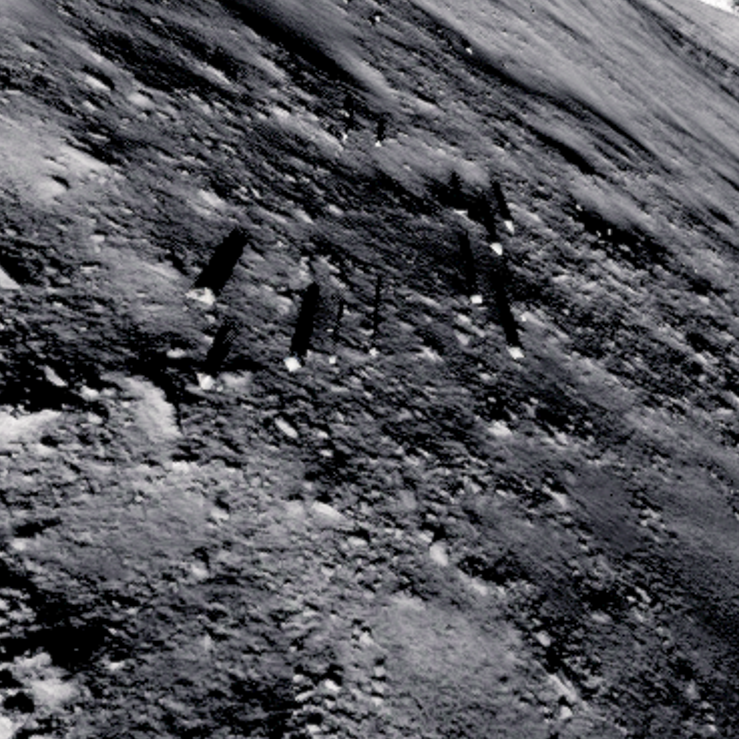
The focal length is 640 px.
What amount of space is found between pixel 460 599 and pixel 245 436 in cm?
63

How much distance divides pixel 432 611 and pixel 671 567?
98 cm

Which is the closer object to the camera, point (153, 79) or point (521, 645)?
point (521, 645)

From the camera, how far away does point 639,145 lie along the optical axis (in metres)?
6.19

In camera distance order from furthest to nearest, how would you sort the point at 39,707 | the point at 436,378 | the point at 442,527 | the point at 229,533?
1. the point at 436,378
2. the point at 442,527
3. the point at 229,533
4. the point at 39,707

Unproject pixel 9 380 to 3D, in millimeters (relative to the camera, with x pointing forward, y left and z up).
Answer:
(1480, 728, -7)

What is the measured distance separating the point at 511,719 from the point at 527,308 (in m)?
1.80

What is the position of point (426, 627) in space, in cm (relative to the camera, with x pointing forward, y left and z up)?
(147, -14, -55)

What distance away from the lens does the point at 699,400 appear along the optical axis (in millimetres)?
3107

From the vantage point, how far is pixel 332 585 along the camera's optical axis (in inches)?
56.6

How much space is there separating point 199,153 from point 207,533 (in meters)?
1.50

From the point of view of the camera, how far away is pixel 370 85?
3.68 metres

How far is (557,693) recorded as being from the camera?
1510 mm

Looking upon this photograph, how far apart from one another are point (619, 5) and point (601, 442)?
13506 millimetres

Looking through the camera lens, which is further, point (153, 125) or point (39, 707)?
point (153, 125)

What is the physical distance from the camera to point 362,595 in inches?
57.2

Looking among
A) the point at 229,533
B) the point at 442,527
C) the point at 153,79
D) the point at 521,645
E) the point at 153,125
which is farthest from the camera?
the point at 153,79

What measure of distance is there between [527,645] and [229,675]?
27.2 inches

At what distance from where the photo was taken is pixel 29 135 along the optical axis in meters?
2.01

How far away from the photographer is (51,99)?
2.16 metres

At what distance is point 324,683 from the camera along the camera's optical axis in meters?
1.30

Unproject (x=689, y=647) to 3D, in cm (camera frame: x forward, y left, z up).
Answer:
(182, -92, -78)
